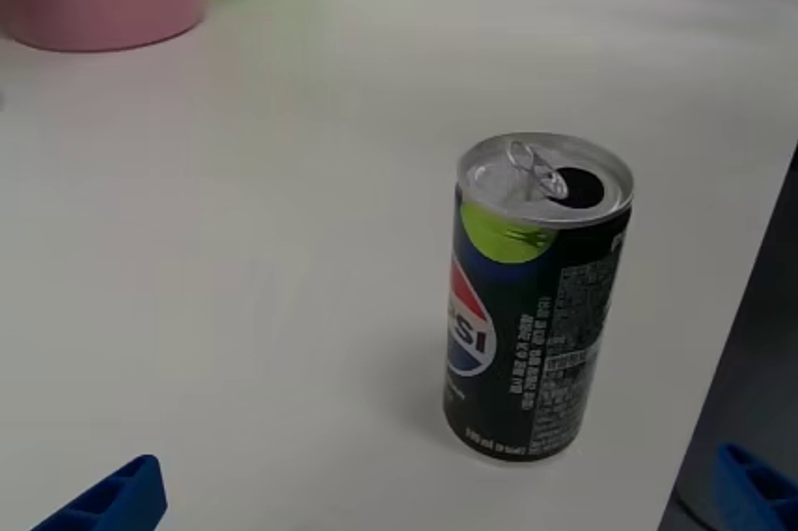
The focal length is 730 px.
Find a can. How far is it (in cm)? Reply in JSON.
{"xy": [537, 295], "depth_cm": 21.1}
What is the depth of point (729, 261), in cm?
35.9
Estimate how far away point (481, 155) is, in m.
0.226
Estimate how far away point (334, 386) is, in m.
0.283
